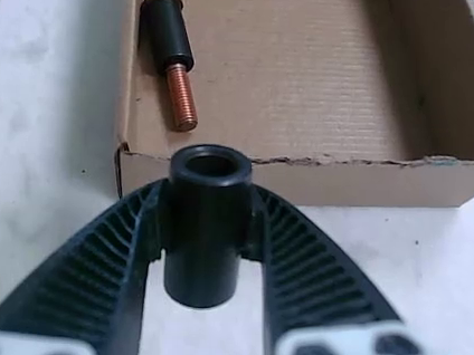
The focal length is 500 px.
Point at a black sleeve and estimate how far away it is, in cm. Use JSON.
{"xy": [207, 228], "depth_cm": 12.4}
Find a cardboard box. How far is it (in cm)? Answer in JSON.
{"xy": [395, 171], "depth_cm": 19.5}
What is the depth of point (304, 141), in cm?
24.1
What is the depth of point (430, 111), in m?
0.257
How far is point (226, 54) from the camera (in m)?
0.263
